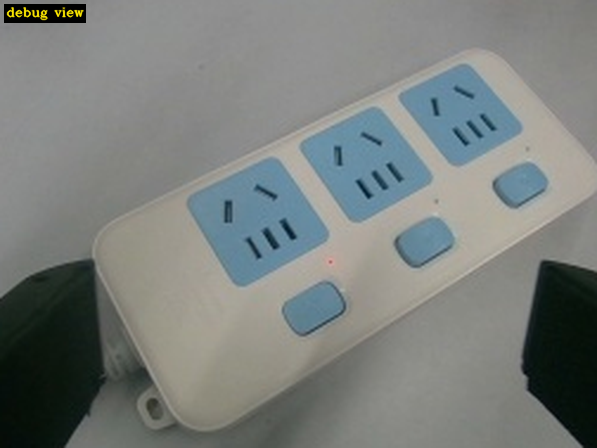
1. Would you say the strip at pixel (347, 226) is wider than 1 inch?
yes
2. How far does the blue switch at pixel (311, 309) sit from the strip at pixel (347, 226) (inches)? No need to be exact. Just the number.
1
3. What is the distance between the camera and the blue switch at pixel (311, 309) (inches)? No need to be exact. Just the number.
6
